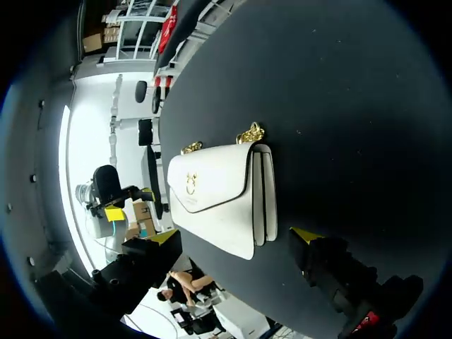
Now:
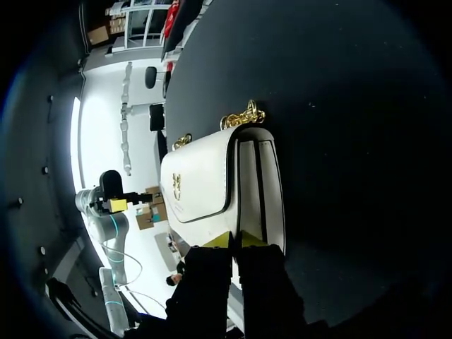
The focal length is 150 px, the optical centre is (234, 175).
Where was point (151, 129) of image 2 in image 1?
[140, 144]
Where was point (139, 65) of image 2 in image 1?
[129, 78]
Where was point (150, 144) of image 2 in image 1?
[137, 159]
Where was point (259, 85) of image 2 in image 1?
[259, 111]
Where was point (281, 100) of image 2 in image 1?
[275, 124]
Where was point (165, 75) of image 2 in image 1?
[155, 91]
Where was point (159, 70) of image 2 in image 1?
[148, 84]
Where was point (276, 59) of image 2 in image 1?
[272, 94]
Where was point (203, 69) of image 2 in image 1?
[206, 92]
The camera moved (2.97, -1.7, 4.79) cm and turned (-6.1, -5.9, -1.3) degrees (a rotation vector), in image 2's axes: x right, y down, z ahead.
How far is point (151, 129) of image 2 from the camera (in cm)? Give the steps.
Same point in image 1: (140, 144)
Lens distortion: too large to triangulate
Depth ≈ 141.8 cm
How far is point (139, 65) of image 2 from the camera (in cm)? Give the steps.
Same point in image 1: (129, 78)
Lens distortion: too large to triangulate
Depth ≈ 210.0 cm
